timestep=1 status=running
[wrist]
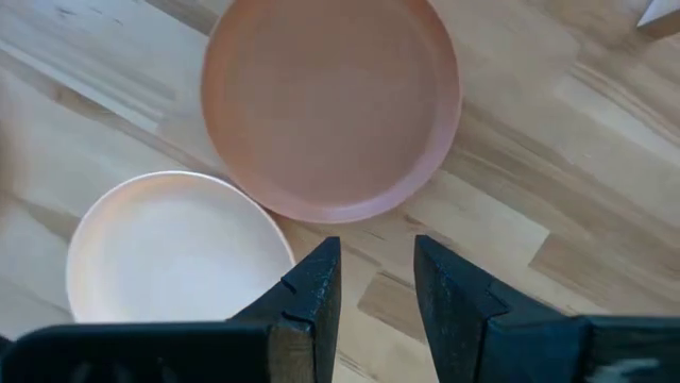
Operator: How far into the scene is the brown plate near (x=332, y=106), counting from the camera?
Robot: 267 mm
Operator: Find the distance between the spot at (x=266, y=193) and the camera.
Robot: 275 mm
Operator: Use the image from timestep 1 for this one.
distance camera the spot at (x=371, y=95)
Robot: 264 mm
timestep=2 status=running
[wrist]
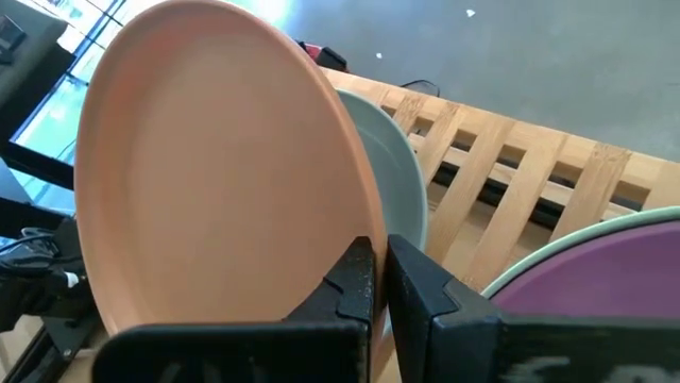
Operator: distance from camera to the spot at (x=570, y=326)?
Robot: 35 mm
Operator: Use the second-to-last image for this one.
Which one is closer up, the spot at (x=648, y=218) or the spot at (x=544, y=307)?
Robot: The spot at (x=544, y=307)
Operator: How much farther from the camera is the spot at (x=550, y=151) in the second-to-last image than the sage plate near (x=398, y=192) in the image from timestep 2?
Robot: 76 mm
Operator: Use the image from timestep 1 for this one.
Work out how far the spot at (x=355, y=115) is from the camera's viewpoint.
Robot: 267 mm
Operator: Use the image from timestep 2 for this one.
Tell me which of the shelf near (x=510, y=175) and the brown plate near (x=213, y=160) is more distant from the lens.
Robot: The shelf
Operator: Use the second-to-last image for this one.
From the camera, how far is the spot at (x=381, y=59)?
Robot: 260 mm
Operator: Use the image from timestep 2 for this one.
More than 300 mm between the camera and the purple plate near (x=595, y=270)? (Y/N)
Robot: N
